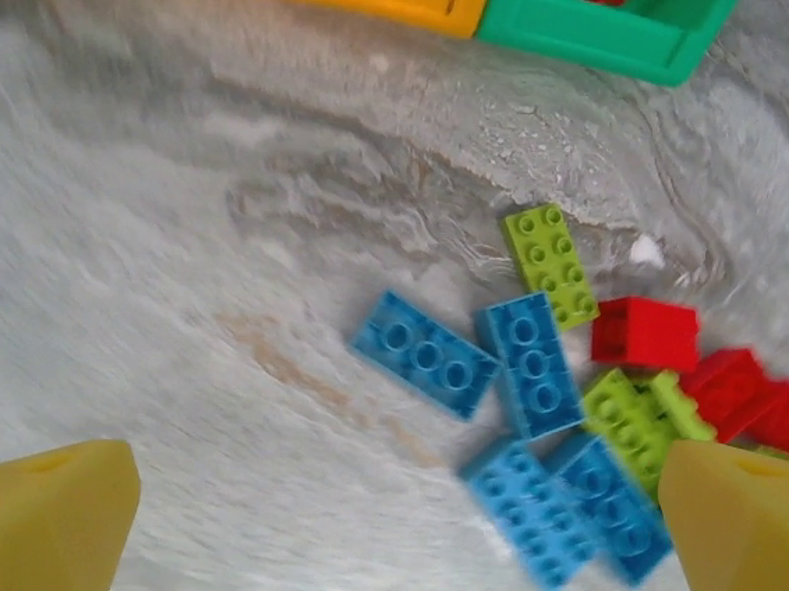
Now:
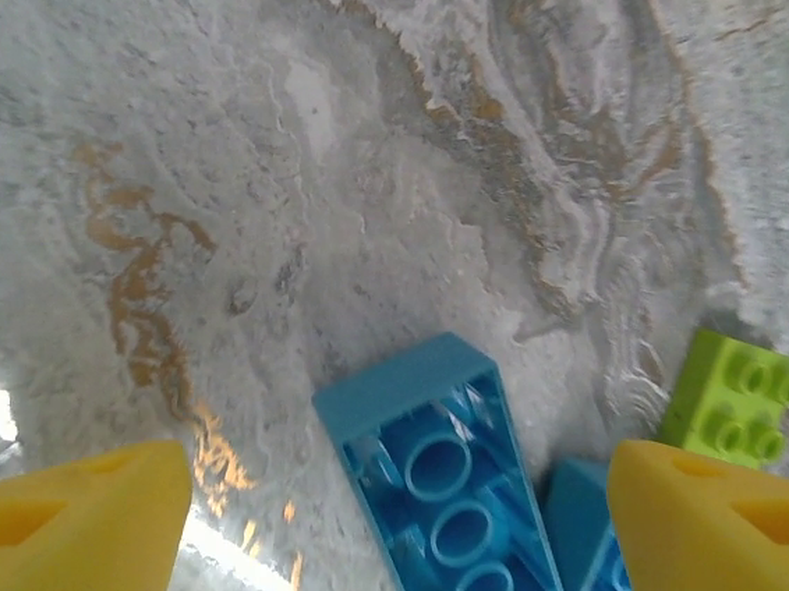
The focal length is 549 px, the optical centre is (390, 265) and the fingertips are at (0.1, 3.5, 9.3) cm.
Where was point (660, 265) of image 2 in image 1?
[457, 211]
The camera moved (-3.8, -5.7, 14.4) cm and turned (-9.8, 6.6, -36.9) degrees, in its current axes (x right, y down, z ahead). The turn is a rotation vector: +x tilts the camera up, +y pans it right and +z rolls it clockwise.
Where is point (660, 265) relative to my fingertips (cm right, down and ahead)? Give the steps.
Same point in image 1: (457, 211)
Lens distortion: small
Without the rotation = (457, 211) rotated by (9.8, -6.6, 36.9) degrees = (447, 154)
Shift in x = 447 - 660 = -213 px
Pixels from centre = 447 - 390 = 57 px
Depth = (focal length · move right - pixels from centre · move ahead) / shift = (549 · (-3.8) - 57 · 14.4) / (-213) = (-2086.2 - 820.8) / (-213) = -2907 / (-213) = 13.6 cm
Right of the camera = (x - centre x) · depth / focal length = (660 - 390) · 13.6 / 549 = 6.7 cm
Down from the camera = (y - centre y) · depth / focal length = (265 - 265) · 13.6 / 549 = 0.0 cm
Offset = (right, down, depth) - fingertips = (6.7, 0.0, 13.6) - (0.1, 3.5, 9.3) = (6.6, -3.5, 4.3) cm
Between the fingers? no
